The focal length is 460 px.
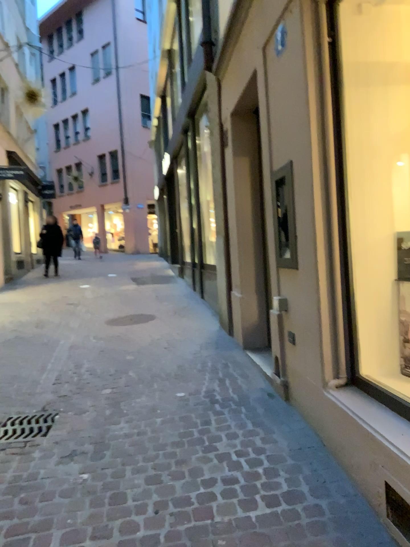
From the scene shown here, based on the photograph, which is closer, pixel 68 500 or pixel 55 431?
pixel 68 500

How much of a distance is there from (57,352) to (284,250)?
116 inches

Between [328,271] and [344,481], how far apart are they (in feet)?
3.37

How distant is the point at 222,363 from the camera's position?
406cm

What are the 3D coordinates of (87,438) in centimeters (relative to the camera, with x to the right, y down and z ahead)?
(-72, 105, 280)

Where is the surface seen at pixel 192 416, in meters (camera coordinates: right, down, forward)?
(-0.08, 0.98, 2.98)

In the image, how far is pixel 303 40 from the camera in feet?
7.84

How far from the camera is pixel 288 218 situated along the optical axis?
2.77 metres

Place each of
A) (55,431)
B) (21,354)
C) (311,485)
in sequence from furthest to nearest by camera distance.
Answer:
(21,354) → (55,431) → (311,485)

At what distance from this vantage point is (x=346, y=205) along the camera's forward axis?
7.98 feet

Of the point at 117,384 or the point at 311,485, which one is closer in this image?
the point at 311,485

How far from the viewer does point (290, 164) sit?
2.67m

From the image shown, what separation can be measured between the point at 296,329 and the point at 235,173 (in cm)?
219

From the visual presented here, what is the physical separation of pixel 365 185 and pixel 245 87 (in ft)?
5.83

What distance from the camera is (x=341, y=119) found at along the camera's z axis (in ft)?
7.87

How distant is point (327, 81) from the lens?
2375 mm

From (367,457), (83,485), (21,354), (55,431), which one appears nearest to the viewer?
(367,457)

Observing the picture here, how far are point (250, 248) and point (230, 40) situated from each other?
6.18 feet

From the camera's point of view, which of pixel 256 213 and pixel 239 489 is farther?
pixel 256 213

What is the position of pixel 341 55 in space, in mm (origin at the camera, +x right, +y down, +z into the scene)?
(722, -1111, 2387)

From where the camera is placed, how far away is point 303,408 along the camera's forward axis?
283cm

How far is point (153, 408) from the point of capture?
10.4 ft

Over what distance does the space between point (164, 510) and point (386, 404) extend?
3.63ft
